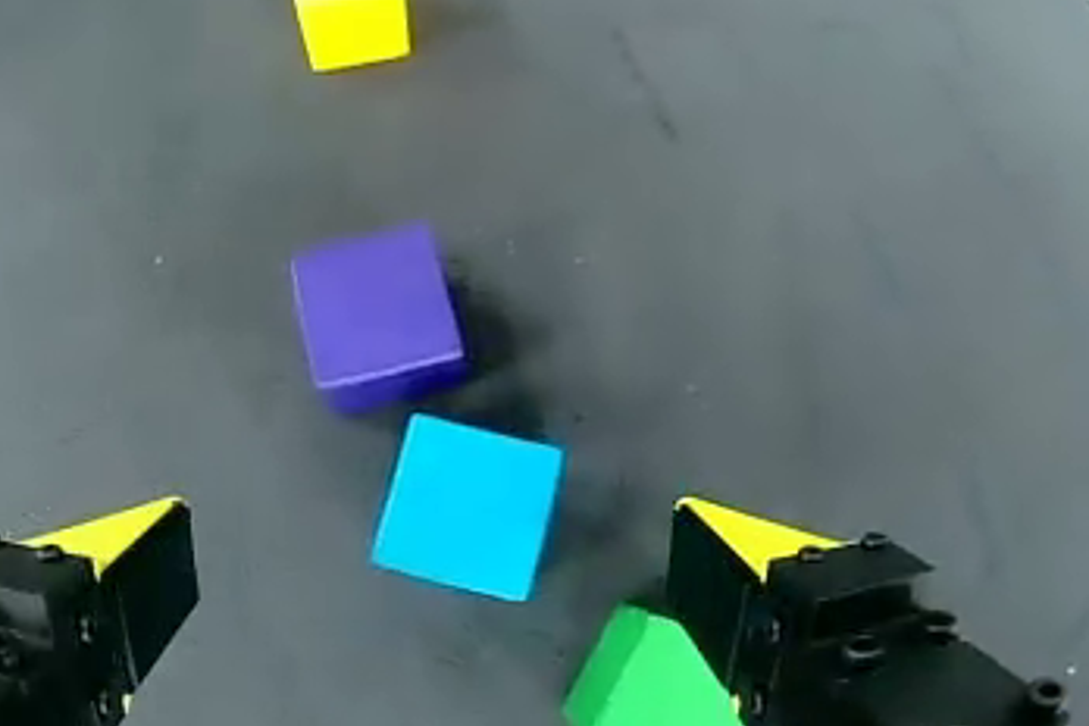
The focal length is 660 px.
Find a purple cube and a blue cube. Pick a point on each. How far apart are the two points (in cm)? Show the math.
Purple cube: at (373, 314), depth ≈ 13.1 cm
Blue cube: at (470, 505), depth ≈ 11.6 cm
Gap in the image plane ≈ 3.9 cm
Depth gap = 13.1 - 11.6 = 1.5 cm
Total distance = √(gap in the image plane² + depth gap²) = √(3.9² + 1.5²) = 4.2 cm
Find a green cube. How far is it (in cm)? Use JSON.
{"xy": [649, 696], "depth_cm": 10.1}
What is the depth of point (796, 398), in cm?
15.3
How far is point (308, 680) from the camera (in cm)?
12.8
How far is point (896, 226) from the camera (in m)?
0.172
